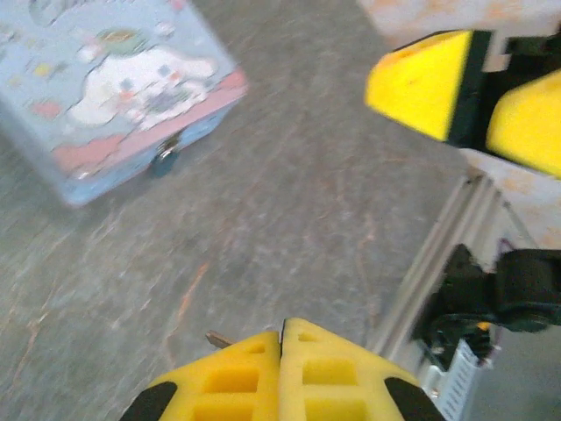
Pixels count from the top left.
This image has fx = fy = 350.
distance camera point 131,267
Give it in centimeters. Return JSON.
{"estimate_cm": 28.5}
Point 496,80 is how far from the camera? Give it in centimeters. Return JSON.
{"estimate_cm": 18.7}
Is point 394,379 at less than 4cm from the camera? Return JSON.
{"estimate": false}
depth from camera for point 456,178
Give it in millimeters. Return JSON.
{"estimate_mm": 607}
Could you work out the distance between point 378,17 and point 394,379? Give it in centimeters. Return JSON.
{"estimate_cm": 72.5}
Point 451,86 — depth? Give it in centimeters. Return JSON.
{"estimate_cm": 18.3}
